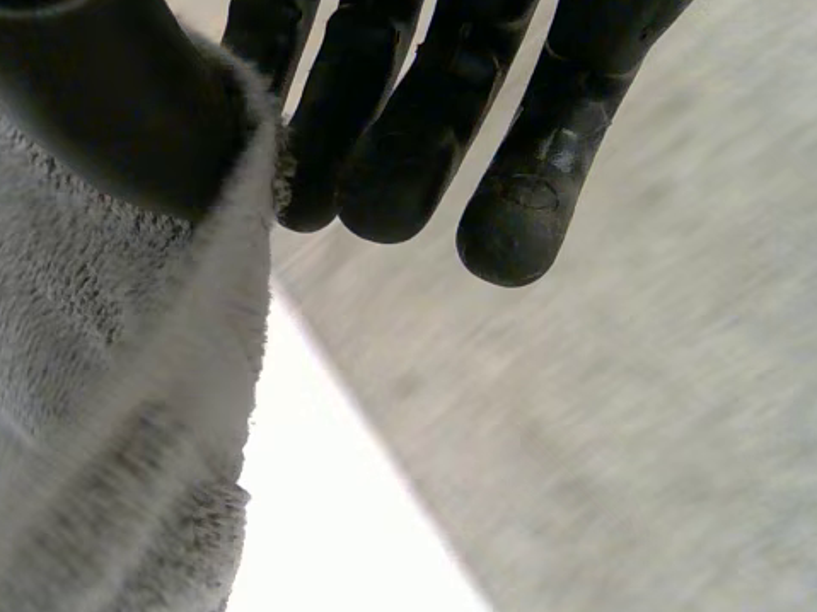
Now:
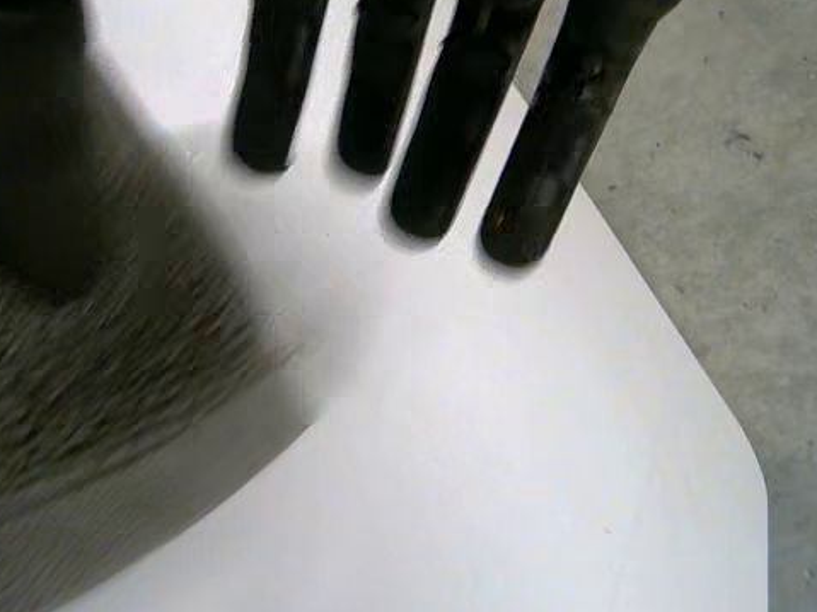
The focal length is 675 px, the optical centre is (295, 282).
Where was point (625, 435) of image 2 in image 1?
out of view
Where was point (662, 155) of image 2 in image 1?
[503, 533]
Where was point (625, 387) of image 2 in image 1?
out of view
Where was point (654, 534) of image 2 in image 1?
out of view
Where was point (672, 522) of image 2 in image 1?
out of view
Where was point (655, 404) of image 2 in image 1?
out of view
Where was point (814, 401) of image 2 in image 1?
out of view
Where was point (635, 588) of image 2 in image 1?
out of view
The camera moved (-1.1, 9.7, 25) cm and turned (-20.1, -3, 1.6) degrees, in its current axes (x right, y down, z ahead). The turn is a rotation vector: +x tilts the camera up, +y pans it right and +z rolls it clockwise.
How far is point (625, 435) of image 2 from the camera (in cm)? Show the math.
Match in image 1: out of view, so can't triangulate
Depth by eye ~ 37.6 cm
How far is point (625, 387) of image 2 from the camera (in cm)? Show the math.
Match in image 1: out of view, so can't triangulate
Depth by eye ~ 41.4 cm
